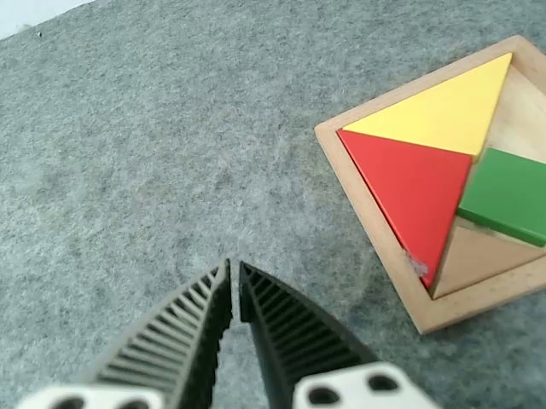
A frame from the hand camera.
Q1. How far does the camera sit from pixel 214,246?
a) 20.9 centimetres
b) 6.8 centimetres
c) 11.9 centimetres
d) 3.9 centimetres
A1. a

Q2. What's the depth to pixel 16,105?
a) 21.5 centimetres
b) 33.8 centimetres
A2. b

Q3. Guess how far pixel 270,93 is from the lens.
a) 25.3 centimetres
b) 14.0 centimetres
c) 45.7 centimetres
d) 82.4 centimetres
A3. a

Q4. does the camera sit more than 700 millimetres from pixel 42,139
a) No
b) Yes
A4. a

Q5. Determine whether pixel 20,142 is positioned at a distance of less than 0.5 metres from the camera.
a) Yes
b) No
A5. a

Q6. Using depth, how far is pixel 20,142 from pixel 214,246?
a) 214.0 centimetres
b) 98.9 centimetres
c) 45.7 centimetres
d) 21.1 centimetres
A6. d

